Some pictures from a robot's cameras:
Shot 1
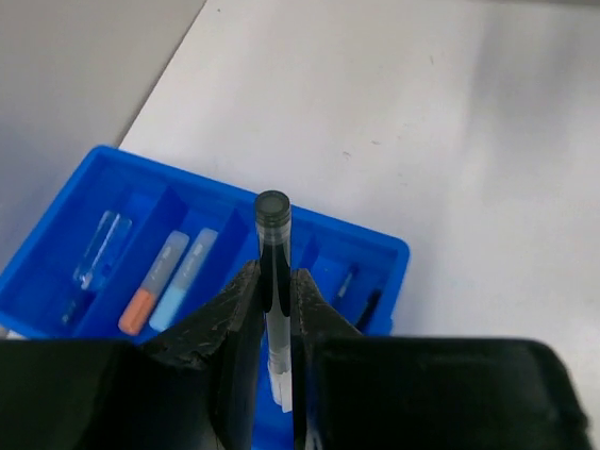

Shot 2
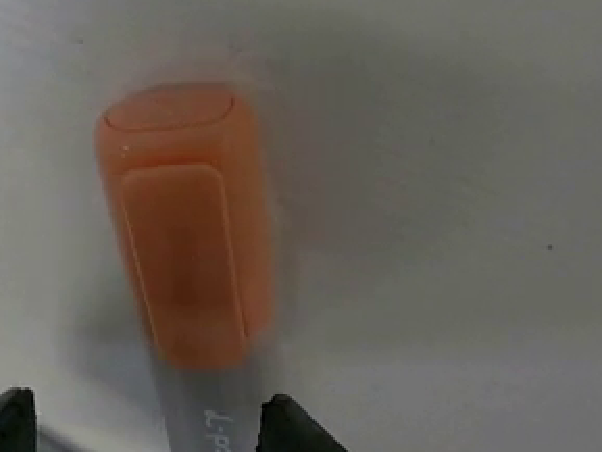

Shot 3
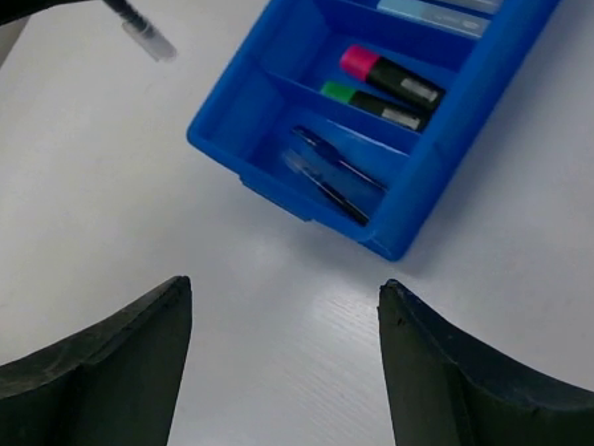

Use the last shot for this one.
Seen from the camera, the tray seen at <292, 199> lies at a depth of 15.0 inches.
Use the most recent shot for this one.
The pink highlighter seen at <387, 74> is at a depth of 17.7 inches.
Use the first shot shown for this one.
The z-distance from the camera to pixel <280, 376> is 7.7 inches.
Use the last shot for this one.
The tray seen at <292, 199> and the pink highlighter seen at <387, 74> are 6.0 inches apart.
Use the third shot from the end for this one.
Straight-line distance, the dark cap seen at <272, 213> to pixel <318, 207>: 14.0 inches.
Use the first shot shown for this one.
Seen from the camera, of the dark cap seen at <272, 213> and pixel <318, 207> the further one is pixel <318, 207>.
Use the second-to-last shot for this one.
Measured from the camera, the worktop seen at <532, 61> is 4.9 inches away.
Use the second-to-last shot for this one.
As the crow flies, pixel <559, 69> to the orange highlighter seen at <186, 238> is 2.3 inches.
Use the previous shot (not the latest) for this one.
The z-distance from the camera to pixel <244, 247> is 4.9 inches.
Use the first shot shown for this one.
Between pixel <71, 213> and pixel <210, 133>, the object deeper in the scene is pixel <210, 133>.
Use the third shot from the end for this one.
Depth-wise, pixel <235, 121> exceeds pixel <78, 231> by 4.0 inches.
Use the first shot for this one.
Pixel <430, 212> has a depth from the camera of 17.6 inches.
